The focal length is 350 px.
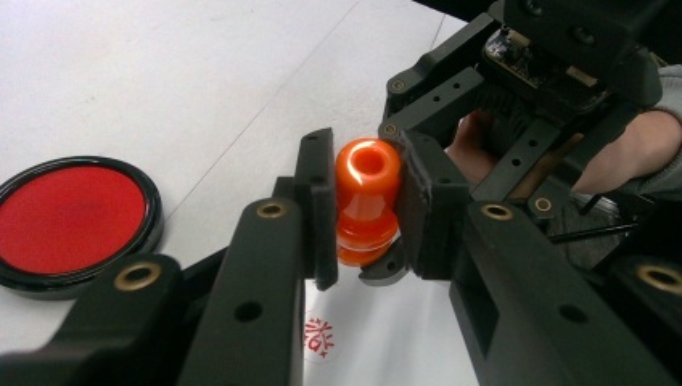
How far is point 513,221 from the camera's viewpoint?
0.069 meters

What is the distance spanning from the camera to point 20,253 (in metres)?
0.138

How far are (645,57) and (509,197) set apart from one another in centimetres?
7.1

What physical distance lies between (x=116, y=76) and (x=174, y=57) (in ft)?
0.138

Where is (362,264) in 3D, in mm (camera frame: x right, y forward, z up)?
(8, 123, -25)

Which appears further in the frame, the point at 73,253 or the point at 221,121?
the point at 221,121

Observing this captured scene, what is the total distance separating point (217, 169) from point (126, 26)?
15.1 cm

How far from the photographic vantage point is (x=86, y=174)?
0.542ft

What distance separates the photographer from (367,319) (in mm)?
170

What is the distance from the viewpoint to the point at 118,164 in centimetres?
17.1

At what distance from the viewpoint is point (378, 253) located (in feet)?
0.397

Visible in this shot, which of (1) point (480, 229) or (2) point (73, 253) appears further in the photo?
(2) point (73, 253)

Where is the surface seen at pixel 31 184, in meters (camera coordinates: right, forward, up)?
(-0.139, 0.156, 0.004)

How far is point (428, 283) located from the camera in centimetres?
19.0

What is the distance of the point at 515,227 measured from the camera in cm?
6.7

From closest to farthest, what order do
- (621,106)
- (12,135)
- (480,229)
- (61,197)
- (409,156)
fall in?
(480,229) → (409,156) → (621,106) → (61,197) → (12,135)

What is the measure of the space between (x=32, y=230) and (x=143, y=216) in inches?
1.62
